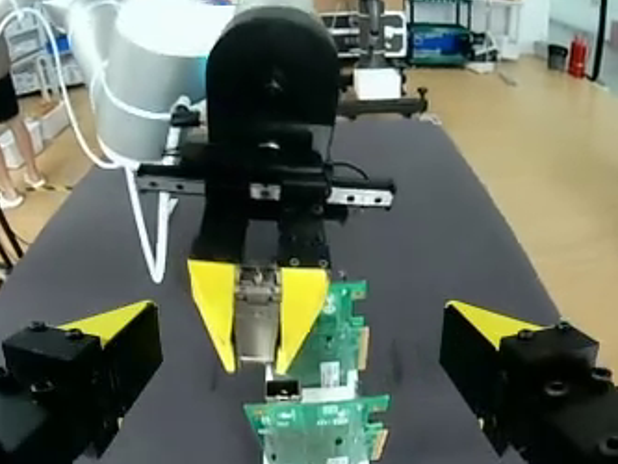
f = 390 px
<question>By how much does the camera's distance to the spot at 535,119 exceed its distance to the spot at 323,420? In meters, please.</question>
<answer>2.28 meters</answer>
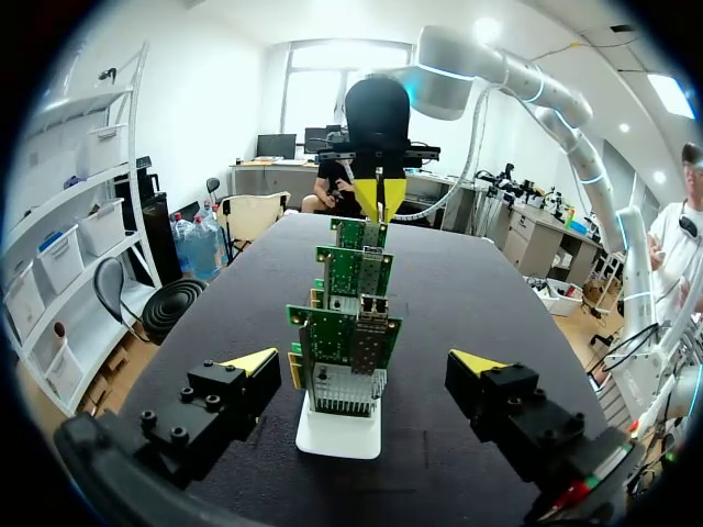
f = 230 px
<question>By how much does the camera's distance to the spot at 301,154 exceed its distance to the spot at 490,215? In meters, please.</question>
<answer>0.56 meters</answer>
